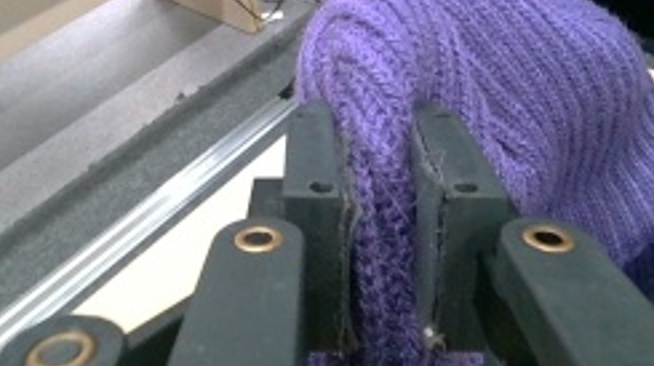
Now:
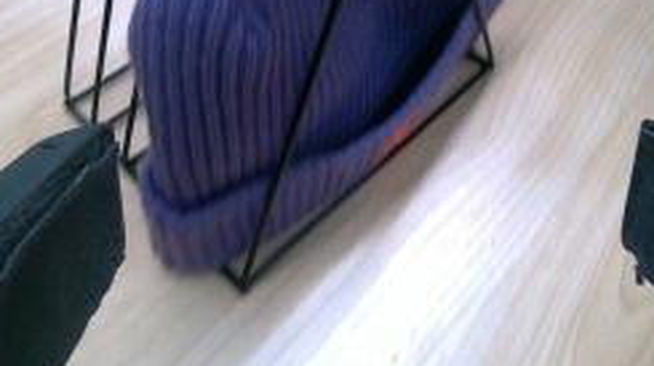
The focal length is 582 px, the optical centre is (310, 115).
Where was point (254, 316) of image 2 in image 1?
out of view
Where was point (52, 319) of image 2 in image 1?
on the gripper
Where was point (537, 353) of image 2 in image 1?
out of view
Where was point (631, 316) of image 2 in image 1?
out of view
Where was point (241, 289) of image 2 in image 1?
out of view
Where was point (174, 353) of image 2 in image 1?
out of view
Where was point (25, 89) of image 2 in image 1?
out of view
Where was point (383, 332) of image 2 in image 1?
out of view
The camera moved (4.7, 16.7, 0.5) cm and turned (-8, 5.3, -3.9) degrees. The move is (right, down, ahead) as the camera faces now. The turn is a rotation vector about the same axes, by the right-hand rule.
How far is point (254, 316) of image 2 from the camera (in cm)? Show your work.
In image 1: out of view, so can't triangulate
Depth ≈ 24.9 cm
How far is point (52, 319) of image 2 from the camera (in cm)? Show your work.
In image 1: it moves with the camera, so can't triangulate
Depth ≈ 7.5 cm
